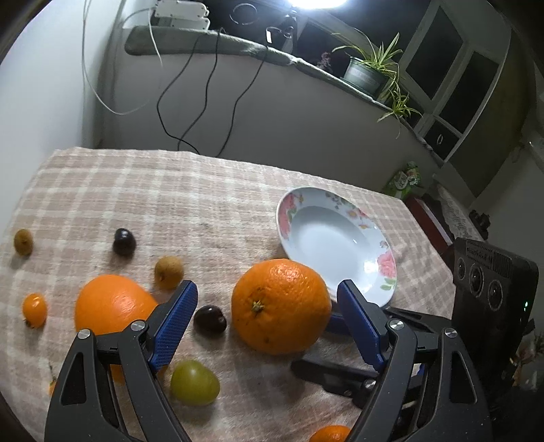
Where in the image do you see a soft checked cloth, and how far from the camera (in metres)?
(170, 190), 0.226 metres

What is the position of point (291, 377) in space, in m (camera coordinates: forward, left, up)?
(0.139, -0.019, -0.125)

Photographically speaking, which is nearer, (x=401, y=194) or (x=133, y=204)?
(x=133, y=204)

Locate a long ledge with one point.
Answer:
(211, 44)

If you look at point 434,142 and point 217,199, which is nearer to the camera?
point 217,199

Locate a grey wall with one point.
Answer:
[289,112]

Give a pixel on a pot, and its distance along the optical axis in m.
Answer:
(366,73), 0.514 m

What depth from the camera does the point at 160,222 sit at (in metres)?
0.195

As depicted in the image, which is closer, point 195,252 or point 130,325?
point 130,325

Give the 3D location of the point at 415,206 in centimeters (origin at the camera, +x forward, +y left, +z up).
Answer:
(82.3, -71.0, 9.6)

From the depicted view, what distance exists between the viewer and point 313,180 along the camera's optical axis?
0.372 meters

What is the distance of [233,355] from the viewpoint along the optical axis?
0.455ft

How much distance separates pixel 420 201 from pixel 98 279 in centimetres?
121.1

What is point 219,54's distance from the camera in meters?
0.355

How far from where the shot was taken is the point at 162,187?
22.5 cm

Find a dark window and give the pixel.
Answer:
[436,56]

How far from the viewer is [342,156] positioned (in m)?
0.722

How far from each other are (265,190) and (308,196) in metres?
0.062

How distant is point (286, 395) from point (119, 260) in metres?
0.182

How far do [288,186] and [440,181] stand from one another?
4.022 ft

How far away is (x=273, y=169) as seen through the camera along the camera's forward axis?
1.133ft

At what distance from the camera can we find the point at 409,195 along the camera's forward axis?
84.3 cm
